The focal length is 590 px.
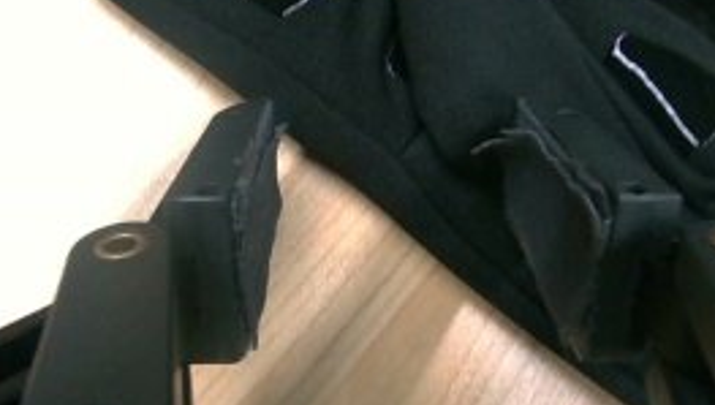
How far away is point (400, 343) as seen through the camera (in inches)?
4.37

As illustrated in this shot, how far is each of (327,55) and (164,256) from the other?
52 mm

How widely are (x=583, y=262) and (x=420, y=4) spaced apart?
5.9cm

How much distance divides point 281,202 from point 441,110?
3.4 centimetres

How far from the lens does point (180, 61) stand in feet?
0.357

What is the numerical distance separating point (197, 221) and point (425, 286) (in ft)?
0.179

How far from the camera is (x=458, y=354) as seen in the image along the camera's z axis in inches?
4.41

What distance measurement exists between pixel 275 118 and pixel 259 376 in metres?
0.046

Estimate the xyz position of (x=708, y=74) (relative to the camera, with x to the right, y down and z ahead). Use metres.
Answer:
(0.069, -0.025, 0.115)

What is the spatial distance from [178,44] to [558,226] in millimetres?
73

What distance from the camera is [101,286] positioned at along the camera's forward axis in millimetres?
65

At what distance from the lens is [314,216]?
0.114 m

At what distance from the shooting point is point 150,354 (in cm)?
5.7

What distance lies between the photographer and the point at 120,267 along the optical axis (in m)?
0.067

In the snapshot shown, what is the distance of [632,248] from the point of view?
0.073 metres

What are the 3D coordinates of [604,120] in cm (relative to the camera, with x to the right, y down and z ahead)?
(4.6, -1.5, 10.9)

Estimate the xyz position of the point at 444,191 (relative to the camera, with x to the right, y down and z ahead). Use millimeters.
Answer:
(15, -2, 102)

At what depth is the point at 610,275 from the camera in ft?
0.242
